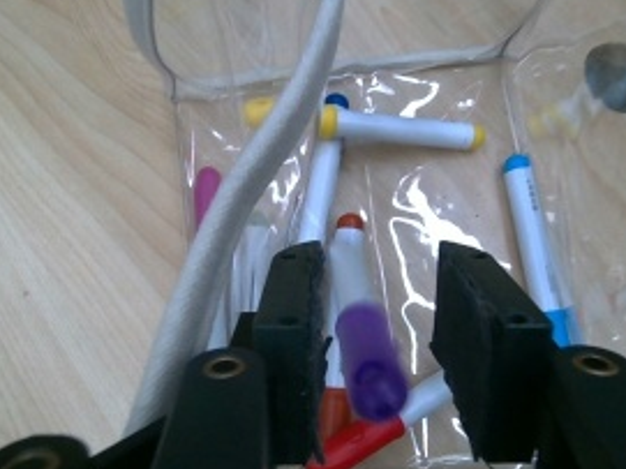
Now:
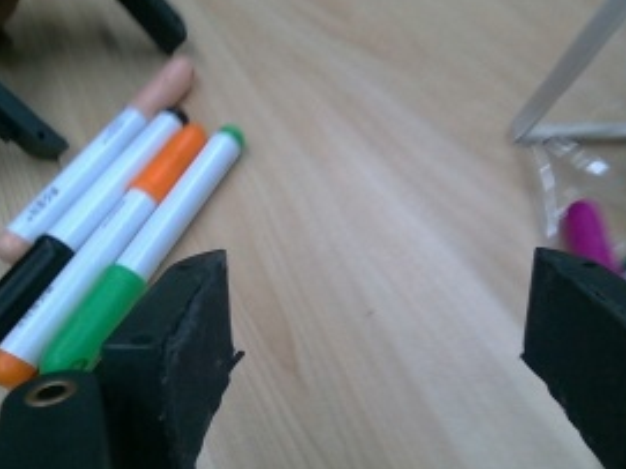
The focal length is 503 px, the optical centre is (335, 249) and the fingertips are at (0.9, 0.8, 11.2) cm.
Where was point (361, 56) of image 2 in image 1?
[23, 6]
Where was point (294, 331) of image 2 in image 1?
out of view
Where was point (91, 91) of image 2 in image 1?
out of view
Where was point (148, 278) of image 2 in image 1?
out of view
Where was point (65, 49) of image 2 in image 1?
out of view
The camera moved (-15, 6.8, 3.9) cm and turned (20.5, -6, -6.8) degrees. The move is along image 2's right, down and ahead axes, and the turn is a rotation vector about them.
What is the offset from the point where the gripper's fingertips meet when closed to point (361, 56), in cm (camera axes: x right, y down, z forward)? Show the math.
In image 1: (23, 6)
Lens distortion: small
Corrected for the turn = (23, 6) rotated by (-20.5, 6, 6.8) degrees = (135, 183)
Parallax in x = 135 − 361 = -226 px
Pixels from centre = 135 − 335 = -200 px
Depth = (focal length × move right − pixels from centre × move ahead) / parallax = (503 × (-15) − (-200) × 3.9) / (-226) = (-7545 − (-780)) / (-226) = -6765 / (-226) = 29.9 cm
Right of the camera = (x − centre x) × depth / focal length = (361 − 335) × 29.9 / 503 = 1.5 cm
Down from the camera = (y − centre y) × depth / focal length = (56 − 249) × 29.9 / 503 = -11.5 cm
Offset = (right, down, depth) − fingertips = (1.5, -11.5, 29.9) − (0.9, 0.8, 11.2) = (0.6, -12.3, 18.7) cm
Between the fingers? no
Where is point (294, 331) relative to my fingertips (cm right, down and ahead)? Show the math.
In image 1: out of view, so can't triangulate
Estimated depth ≈ 20.0 cm
Right of the camera = (x − centre x) × depth / focal length = (294 − 335) × 20.0 / 503 = -1.6 cm
Down from the camera = (y − centre y) × depth / focal length = (331 − 249) × 20.0 / 503 = 3.3 cm
Offset = (right, down, depth) − fingertips = (-1.6, 3.3, 20.0) − (0.9, 0.8, 11.2) = (-2.5, 2.5, 8.8) cm
Between the fingers? no
